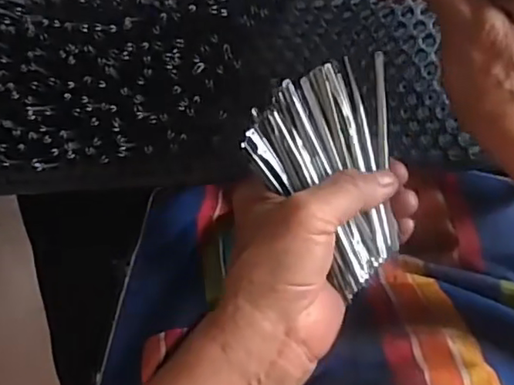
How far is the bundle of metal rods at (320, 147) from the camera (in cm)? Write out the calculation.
Edge pixels: (326, 63), (347, 300)
True size ≈ 12.9 cm
Size in the image = √((347 − 326)² + (300 − 63)²) = 238 px
Focal length ≈ 590 px
Distance from the camera = focal length × true size ÷ size in the image = 590 × 12.9 ÷ 238 = 32.0 cm
